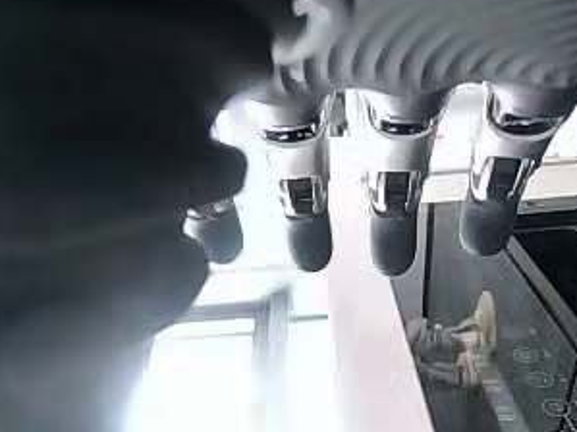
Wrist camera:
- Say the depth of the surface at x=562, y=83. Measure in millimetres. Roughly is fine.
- 92 mm
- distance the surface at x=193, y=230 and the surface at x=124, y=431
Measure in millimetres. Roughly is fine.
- 127 mm
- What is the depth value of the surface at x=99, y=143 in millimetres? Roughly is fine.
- 55 mm
